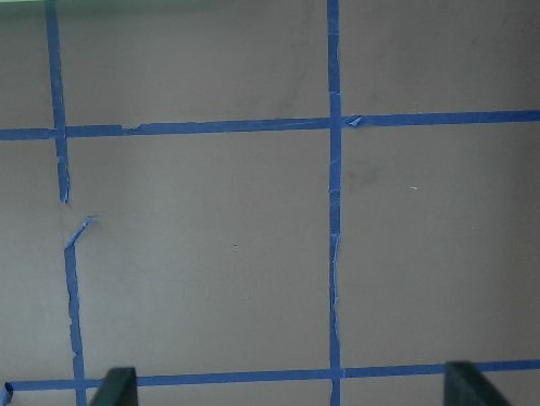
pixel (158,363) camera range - 47.4 centimeters
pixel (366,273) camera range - 47.2 centimeters
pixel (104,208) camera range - 44.6 centimeters
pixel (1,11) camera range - 41.1 centimeters
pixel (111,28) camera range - 42.0 centimeters
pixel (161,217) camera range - 45.0 centimeters
